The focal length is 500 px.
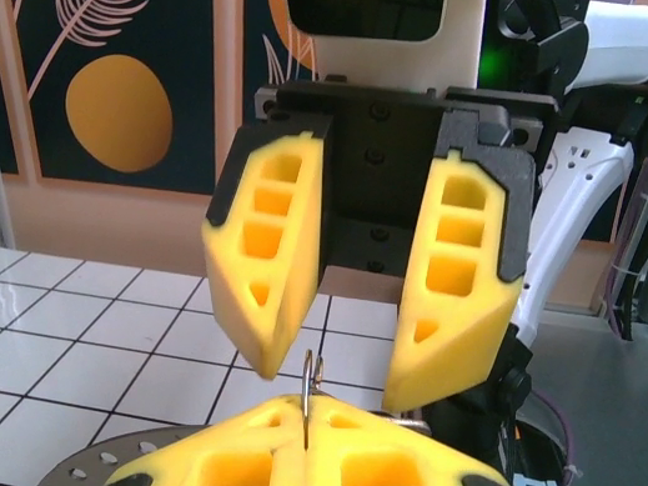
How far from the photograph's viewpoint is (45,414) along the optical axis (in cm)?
48.6

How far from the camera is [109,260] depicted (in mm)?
846

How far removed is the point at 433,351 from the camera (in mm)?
105

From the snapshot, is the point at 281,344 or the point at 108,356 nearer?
the point at 281,344

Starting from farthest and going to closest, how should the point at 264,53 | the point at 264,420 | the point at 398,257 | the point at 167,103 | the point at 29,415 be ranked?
1. the point at 167,103
2. the point at 264,53
3. the point at 29,415
4. the point at 398,257
5. the point at 264,420

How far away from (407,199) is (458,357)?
0.225 ft

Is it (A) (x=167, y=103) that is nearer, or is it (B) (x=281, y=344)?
(B) (x=281, y=344)

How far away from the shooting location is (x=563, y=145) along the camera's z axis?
0.451 m

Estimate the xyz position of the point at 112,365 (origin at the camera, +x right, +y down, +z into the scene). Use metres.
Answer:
(-0.247, 0.143, 0.564)

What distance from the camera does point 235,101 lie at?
0.719 m

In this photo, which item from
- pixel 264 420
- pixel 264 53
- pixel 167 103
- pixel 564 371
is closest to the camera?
pixel 264 420

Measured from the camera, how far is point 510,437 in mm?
494

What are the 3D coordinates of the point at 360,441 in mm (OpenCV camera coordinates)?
(5, 29, 73)

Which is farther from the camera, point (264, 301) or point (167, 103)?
point (167, 103)

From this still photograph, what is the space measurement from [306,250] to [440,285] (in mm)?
37

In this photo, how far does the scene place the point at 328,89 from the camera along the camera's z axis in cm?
15.5

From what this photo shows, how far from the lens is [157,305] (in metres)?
0.681

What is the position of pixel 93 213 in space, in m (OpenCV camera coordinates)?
(-0.395, -0.051, 0.819)

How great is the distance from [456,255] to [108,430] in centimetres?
47.3

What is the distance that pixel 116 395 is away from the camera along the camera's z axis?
1.710 feet

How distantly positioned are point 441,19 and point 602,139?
37.7 centimetres

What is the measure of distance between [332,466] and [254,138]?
0.098 metres

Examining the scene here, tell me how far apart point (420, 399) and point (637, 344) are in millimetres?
719
